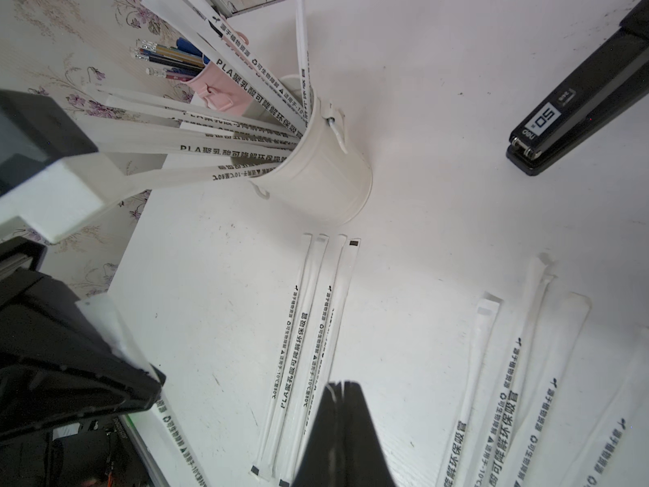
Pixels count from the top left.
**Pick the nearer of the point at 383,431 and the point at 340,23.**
The point at 383,431.

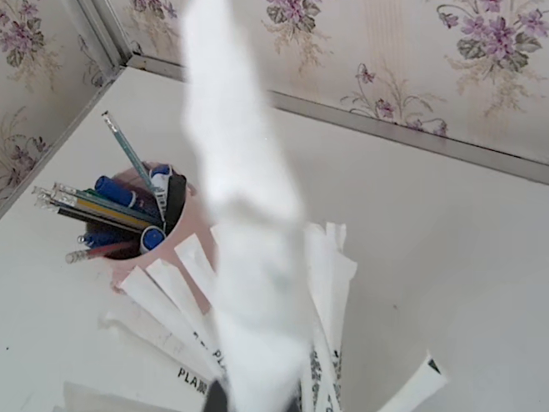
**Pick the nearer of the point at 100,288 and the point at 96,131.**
The point at 100,288.

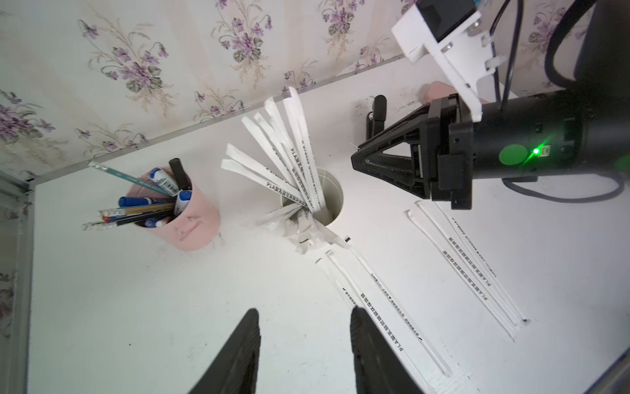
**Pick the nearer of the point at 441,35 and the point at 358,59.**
The point at 441,35.

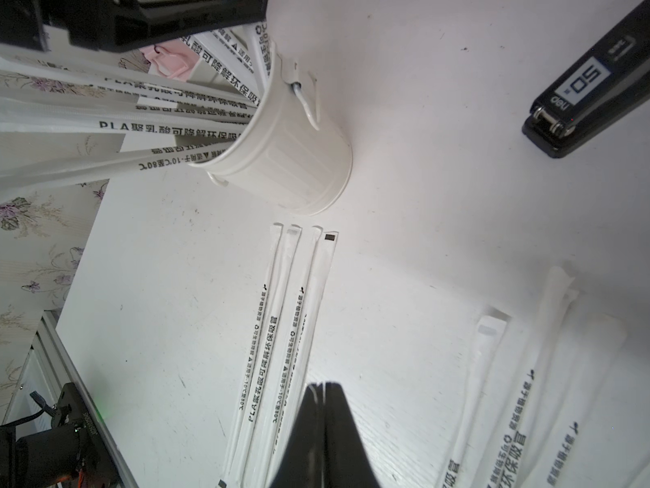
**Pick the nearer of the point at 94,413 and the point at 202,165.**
The point at 202,165.

